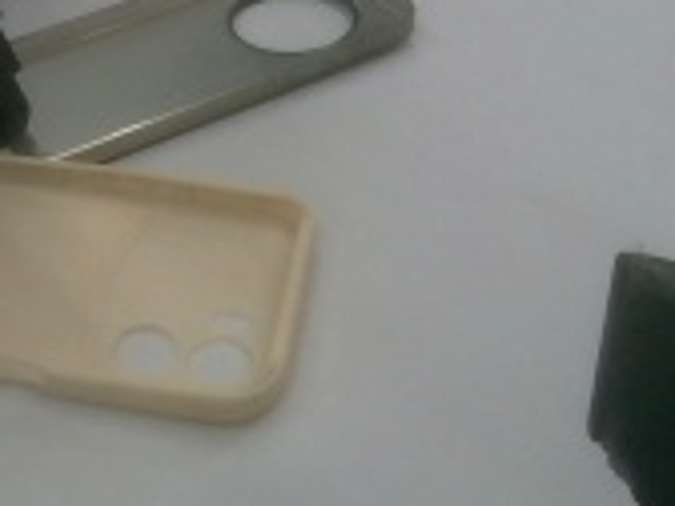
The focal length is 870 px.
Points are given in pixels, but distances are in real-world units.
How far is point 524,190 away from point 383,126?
0.178ft

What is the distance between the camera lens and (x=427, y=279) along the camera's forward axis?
26.6cm

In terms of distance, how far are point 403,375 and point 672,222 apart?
108 mm

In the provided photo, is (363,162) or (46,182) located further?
(363,162)

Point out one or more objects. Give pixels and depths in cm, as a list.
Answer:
- silver case (214,42): 34.7 cm
- beige case (34,275): 25.2 cm

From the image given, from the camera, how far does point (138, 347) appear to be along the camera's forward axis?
238 millimetres

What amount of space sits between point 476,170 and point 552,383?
3.41 inches

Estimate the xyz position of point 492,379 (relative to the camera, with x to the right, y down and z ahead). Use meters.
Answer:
(0.040, 0.034, 0.242)

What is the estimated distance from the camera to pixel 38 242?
262 mm

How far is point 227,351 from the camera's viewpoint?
24.0 centimetres

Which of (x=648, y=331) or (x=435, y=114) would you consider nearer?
(x=648, y=331)

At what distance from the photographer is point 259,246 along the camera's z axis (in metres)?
0.268

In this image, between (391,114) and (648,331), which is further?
(391,114)

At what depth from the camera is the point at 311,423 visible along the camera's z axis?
227 millimetres

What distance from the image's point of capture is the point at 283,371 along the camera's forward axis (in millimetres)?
230

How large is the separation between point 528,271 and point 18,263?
6.06 inches

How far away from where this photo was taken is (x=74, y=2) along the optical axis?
1.197 ft

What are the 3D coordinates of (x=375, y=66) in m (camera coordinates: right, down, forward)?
(0.013, -0.073, 0.344)
